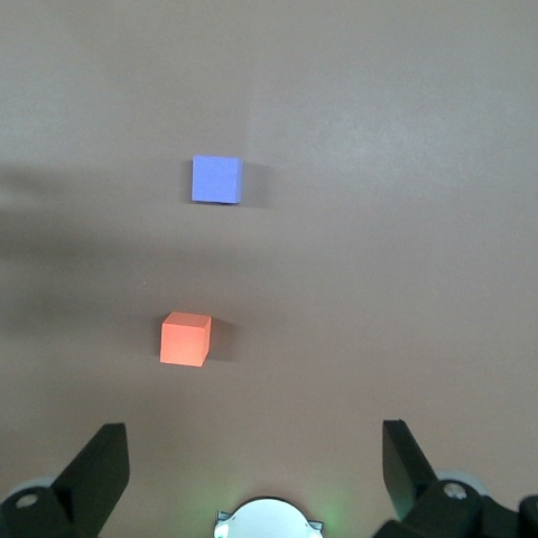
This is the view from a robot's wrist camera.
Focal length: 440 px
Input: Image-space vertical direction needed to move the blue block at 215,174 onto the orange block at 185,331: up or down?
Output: down
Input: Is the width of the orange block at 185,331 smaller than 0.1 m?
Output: yes
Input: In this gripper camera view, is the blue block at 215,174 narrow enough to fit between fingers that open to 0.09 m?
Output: yes
